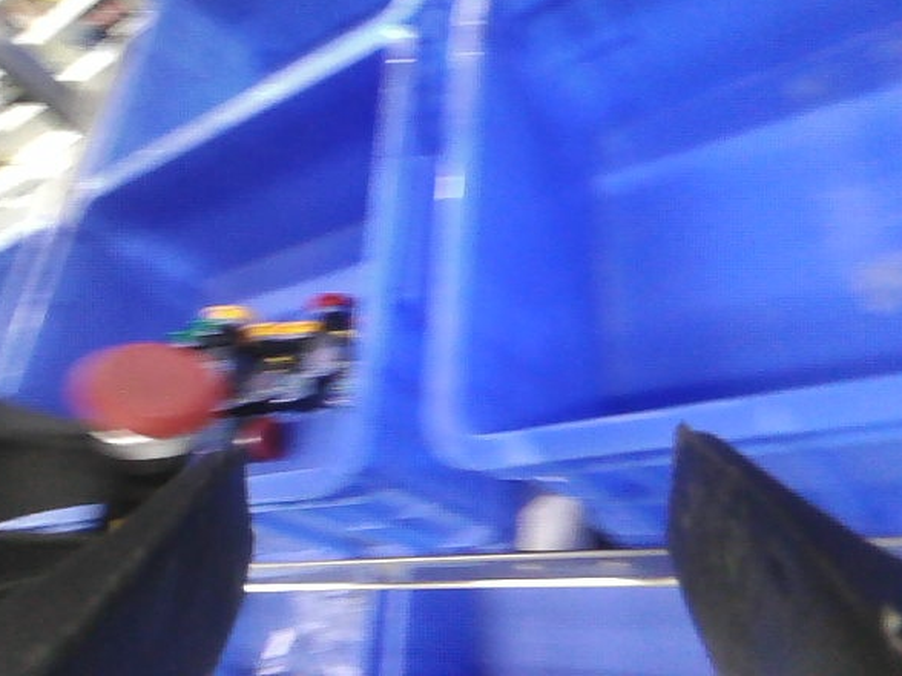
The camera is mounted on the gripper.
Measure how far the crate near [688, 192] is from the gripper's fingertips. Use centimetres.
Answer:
Distance is 42.8 centimeters.
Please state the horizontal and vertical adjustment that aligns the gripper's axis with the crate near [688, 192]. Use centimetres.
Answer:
The gripper should go 16.2 centimeters right and 4.4 centimeters down.
